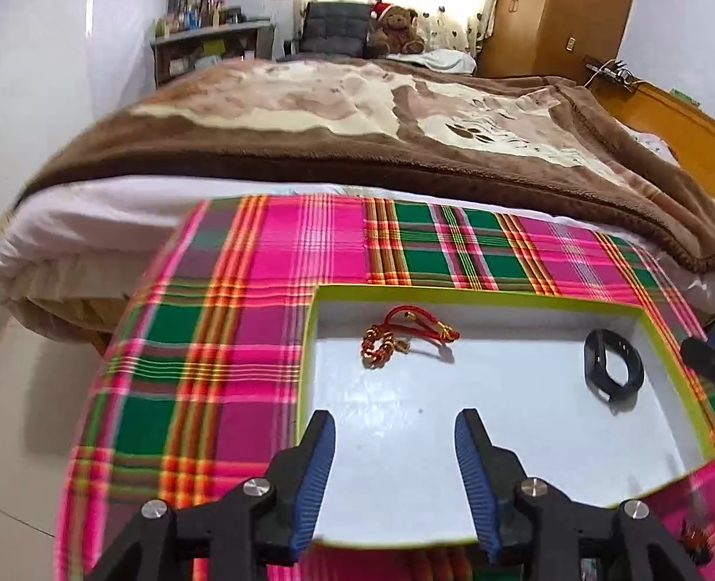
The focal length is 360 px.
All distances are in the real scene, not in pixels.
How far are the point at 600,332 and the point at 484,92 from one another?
152.6 centimetres

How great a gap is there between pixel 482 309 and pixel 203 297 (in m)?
0.201

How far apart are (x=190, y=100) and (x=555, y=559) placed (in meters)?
0.938

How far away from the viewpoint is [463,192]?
0.475 metres

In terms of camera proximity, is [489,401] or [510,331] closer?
[489,401]

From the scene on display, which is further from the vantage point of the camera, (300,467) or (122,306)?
(122,306)

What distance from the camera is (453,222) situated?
1.133 ft

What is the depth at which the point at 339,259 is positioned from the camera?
290 mm

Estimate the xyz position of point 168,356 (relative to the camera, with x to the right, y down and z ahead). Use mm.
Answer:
(-125, 39, 207)

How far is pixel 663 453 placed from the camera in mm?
168

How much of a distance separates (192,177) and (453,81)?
142.9cm

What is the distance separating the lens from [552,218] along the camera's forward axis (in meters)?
0.479

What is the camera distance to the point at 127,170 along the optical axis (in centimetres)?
44.0

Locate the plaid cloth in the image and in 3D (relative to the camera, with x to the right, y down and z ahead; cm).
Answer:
(196, 392), at (-9.8, 5.8, 19.2)

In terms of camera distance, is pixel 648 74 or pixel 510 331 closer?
pixel 510 331

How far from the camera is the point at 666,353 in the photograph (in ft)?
0.667

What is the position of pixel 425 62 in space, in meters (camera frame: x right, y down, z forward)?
(0.387, -1.458, 1.888)

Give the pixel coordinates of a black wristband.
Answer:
(612,365)

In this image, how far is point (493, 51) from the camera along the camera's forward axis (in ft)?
6.079
